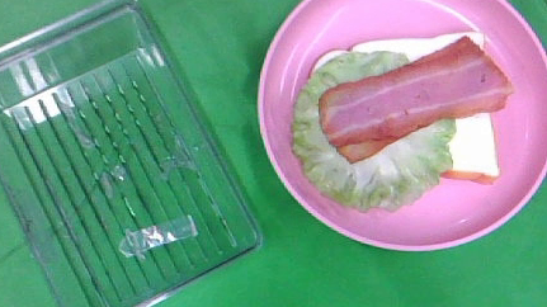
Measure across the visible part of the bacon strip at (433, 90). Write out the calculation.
Real span: about 13.0 cm
Edge pixels: (325, 132), (497, 67)
Span in the image = sqrt((497 - 325)^2 + (132 - 67)^2) = 184 px
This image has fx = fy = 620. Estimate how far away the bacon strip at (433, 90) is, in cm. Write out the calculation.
Depth = focal length * real span / span in the image = 620 * 13.0 / 184 = 43.8 cm
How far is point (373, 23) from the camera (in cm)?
46.3
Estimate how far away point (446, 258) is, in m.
0.448
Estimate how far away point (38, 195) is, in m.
0.445
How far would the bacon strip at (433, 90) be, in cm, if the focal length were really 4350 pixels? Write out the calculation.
Depth = focal length * real span / span in the image = 4350 * 13.0 / 184 = 307.3 cm
